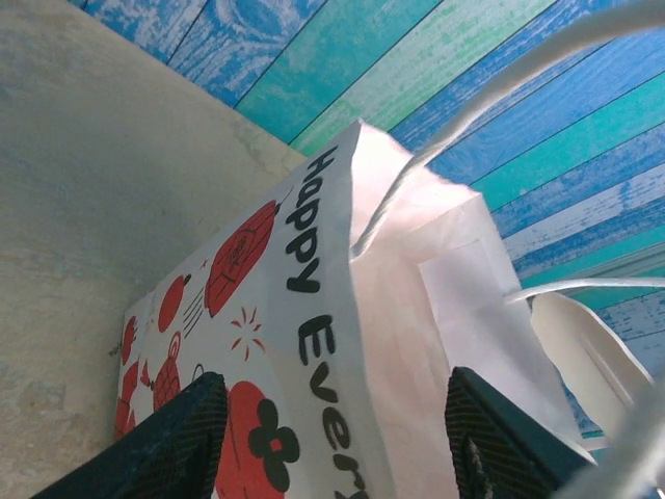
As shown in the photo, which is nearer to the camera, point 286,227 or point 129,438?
point 129,438

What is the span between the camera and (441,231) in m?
0.249

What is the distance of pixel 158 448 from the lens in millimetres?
61

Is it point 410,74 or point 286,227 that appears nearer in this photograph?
point 286,227

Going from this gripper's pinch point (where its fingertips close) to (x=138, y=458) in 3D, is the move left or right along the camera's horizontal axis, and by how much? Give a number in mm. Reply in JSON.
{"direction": "left", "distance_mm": 29}

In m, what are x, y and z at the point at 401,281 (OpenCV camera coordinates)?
(0.044, 0.020, 0.263)

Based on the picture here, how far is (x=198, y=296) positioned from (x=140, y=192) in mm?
233

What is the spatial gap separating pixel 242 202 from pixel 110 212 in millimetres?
151

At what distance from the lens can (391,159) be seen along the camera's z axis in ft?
0.603

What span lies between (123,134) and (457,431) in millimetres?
415

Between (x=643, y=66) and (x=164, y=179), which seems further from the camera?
(x=643, y=66)

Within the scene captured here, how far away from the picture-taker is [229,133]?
0.503 meters

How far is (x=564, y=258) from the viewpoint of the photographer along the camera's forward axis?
889 millimetres

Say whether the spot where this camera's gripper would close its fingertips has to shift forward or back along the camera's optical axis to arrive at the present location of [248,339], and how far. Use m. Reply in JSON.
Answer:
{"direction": "forward", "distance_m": 0.055}

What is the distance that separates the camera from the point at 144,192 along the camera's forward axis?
38.6 centimetres

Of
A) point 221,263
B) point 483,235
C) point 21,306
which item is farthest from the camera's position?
point 21,306

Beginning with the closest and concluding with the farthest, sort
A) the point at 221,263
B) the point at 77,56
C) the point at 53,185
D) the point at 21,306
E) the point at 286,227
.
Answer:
the point at 286,227 → the point at 221,263 → the point at 21,306 → the point at 53,185 → the point at 77,56

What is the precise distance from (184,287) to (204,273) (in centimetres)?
2.5

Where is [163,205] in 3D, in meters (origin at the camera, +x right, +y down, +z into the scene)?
(-0.167, -0.044, 0.395)

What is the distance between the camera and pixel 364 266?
10.54 inches

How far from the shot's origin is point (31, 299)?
0.285m

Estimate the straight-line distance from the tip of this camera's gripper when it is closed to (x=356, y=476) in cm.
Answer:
3.4

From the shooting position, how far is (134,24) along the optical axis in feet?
1.485

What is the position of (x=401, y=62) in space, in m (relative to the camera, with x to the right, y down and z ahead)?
(0.084, -0.235, 0.507)

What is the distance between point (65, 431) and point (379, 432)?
10.34 inches

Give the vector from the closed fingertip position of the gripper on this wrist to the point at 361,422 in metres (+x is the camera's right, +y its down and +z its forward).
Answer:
(0.007, 0.013, 0.013)

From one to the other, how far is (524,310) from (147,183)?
0.347 m
